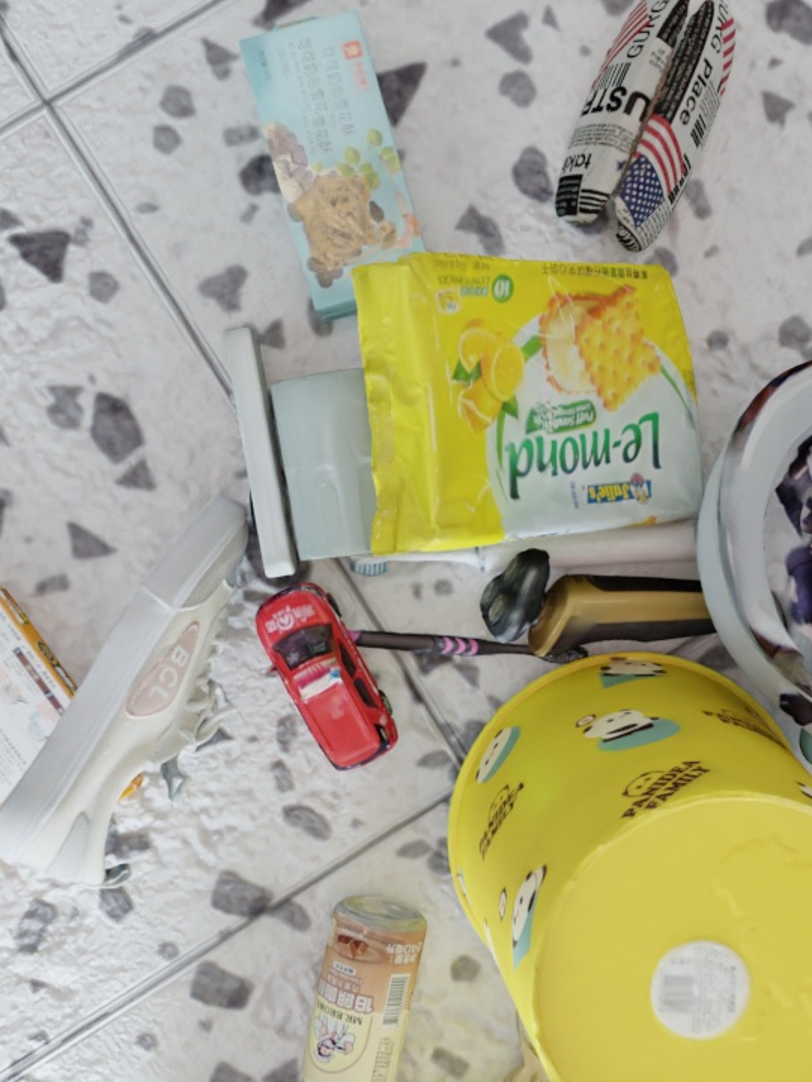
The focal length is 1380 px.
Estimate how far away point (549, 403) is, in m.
0.760
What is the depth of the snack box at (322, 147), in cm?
84.2
